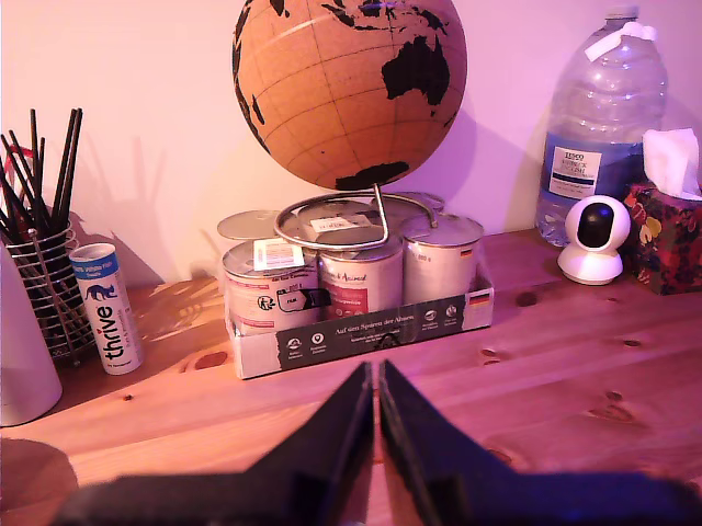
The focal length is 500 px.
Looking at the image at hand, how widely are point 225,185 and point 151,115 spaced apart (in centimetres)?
12.1

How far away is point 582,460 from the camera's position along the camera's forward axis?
411mm

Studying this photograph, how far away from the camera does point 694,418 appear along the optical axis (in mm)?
446

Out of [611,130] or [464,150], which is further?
[464,150]

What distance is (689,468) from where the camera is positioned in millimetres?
399

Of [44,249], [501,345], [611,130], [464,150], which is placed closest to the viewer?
[44,249]

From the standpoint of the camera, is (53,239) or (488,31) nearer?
(53,239)

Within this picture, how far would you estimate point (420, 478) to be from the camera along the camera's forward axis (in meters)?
0.08

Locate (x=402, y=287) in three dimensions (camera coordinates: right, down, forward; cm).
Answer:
(5.8, 2.7, 55.1)

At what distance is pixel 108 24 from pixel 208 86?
0.392ft

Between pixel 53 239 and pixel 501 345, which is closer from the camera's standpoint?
pixel 53 239

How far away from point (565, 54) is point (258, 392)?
0.61 meters

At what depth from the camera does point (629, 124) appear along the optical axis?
0.63 m

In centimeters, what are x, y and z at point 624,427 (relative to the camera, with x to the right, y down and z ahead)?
(24.1, 14.5, 44.0)

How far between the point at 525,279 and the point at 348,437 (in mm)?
630

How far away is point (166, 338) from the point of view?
0.59 metres

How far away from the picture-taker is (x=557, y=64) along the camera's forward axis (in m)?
0.70

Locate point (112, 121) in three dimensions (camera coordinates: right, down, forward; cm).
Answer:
(-28.0, -16.8, 59.2)

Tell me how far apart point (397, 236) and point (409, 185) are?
211 millimetres

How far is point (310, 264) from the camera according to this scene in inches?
19.56

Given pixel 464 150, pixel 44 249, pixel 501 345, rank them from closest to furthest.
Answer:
1. pixel 44 249
2. pixel 501 345
3. pixel 464 150

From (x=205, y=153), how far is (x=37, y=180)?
0.20 meters

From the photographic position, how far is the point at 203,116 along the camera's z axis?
616mm
